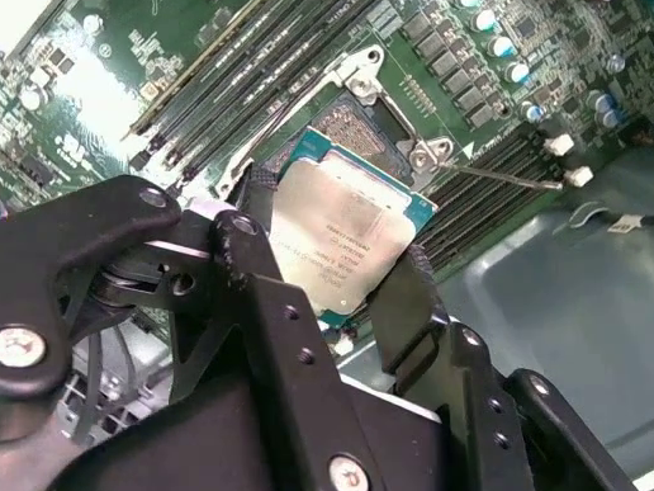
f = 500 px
Seen from the camera, the cpu located at (345, 244) lies at a depth of 15.0 centimeters.
From the viewpoint, the spot at pixel (453, 169) is farther than the spot at pixel (647, 246) by approximately 4.0 centimeters.
Measured from the camera, the spot at pixel (53, 105) is 22.9 centimeters away.
The distance between the camera and the spot at pixel (480, 18) comes out to 22.1 centimeters.
Of the spot at pixel (285, 53) and the spot at pixel (625, 434), nearest the camera position is the spot at pixel (625, 434).
Along the camera's viewing axis, the spot at pixel (24, 442) is 6.0 centimeters out.
The estimated distance from the cpu located at (345, 244) to the spot at pixel (480, 18) is 13.4 centimeters.
